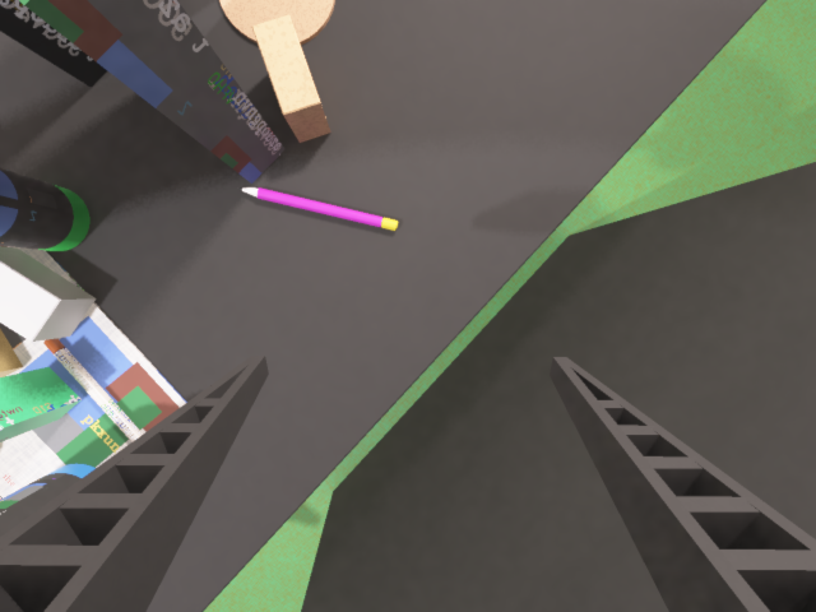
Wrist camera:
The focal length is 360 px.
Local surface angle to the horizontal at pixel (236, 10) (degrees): 0°
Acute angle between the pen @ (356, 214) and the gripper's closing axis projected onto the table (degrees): 12°
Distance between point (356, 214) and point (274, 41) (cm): 12.8 centimeters
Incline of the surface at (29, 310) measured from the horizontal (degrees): 0°
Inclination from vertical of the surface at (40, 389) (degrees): 0°
